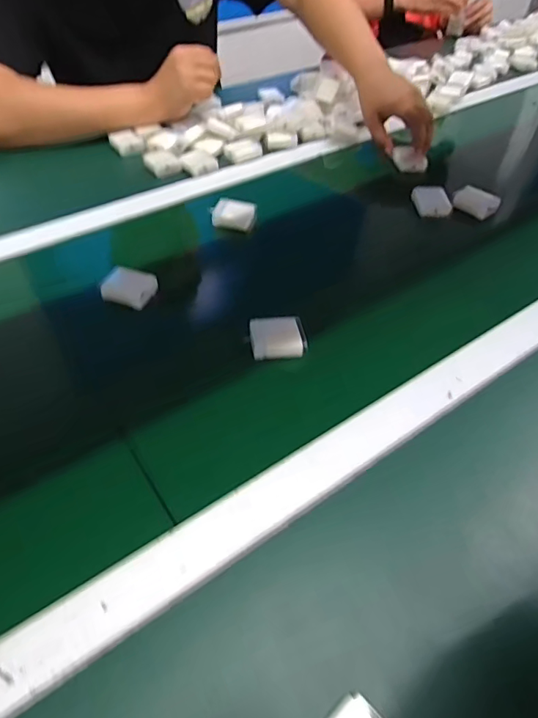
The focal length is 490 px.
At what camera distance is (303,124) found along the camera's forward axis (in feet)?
2.563

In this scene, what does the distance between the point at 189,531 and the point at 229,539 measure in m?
0.029

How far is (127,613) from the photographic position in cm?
31.7

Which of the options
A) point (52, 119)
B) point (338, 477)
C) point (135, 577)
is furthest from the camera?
point (52, 119)

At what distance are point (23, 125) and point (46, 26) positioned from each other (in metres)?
0.247

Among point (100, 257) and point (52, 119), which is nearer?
point (52, 119)

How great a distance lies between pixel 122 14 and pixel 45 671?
1042 mm

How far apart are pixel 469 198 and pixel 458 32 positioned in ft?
2.751

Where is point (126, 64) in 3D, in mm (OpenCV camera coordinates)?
(-284, -585, 936)

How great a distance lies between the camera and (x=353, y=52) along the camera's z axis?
0.757 m

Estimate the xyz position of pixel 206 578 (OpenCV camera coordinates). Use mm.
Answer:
(-44, 150, 335)

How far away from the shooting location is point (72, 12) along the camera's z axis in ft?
2.753

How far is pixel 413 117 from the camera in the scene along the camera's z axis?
27.90 inches

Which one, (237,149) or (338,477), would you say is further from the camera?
(237,149)

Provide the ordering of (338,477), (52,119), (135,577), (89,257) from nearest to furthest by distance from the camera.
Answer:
(135,577), (338,477), (52,119), (89,257)

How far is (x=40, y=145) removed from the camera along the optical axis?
0.745 m

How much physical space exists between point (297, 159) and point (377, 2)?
736 mm

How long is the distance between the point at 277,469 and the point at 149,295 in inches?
9.51

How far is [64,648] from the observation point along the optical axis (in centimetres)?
30.3

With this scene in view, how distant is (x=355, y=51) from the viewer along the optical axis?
0.751 m

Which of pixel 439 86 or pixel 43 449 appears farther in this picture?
pixel 439 86

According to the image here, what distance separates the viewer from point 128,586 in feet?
1.072

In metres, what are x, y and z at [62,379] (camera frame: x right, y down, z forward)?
(-0.211, 0.021, 0.484)
